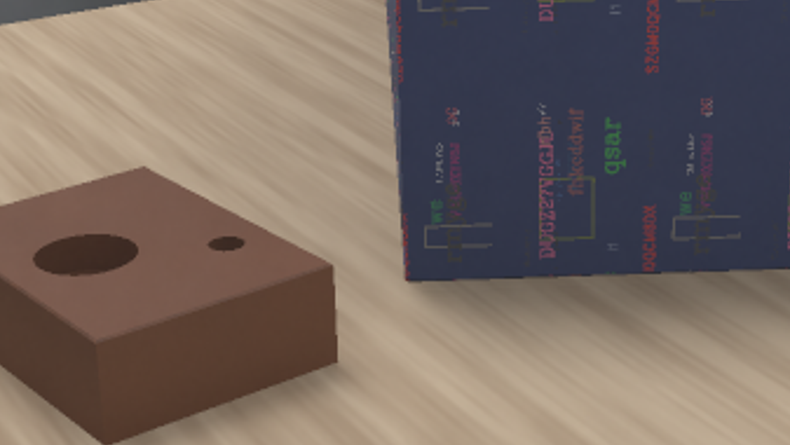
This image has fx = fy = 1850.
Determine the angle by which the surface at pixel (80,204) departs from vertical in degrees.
Around 90 degrees.
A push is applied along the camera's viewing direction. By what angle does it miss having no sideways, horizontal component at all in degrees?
Around 68 degrees.
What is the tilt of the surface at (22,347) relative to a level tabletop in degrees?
Around 90 degrees.
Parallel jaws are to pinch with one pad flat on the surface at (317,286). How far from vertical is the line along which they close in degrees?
Around 90 degrees.
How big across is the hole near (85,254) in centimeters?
Around 2.1cm.
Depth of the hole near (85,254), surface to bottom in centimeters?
Around 0.8cm.
